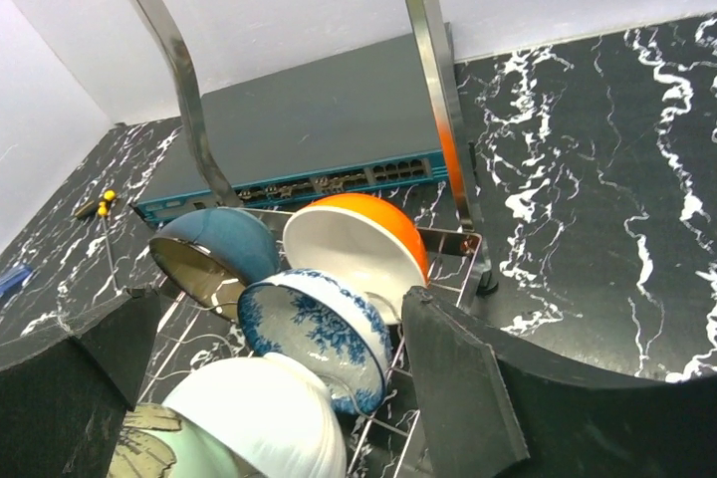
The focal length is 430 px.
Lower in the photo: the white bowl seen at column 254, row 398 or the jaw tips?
the white bowl seen at column 254, row 398
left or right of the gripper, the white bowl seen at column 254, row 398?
left
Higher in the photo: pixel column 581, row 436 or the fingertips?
the fingertips
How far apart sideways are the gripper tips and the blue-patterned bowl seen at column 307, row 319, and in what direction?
right by 0.014 meters
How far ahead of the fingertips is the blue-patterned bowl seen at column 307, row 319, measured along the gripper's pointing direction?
0.093 meters
